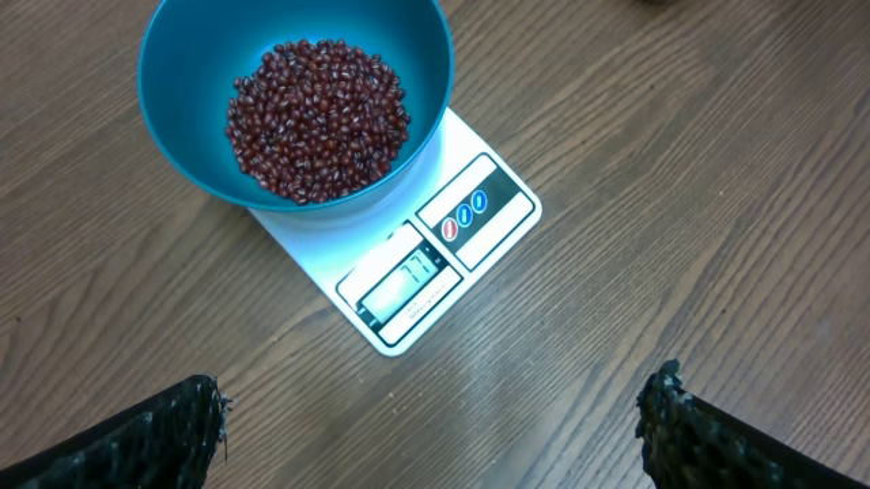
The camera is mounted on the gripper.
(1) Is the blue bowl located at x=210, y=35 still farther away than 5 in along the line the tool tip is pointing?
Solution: Yes
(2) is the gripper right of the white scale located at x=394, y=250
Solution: Yes
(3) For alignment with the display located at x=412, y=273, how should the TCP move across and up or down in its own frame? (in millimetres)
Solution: Left: 16 mm, down: 75 mm
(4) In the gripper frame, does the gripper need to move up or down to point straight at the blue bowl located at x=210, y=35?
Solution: Up
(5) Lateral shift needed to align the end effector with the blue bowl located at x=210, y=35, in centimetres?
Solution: Left: 14 cm
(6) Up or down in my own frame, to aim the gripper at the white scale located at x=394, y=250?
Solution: Down
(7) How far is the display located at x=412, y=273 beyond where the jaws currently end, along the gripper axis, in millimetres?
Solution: 187 mm
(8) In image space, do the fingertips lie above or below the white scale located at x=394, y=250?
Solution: Below
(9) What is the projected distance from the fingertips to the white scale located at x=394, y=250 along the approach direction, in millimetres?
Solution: 195 mm
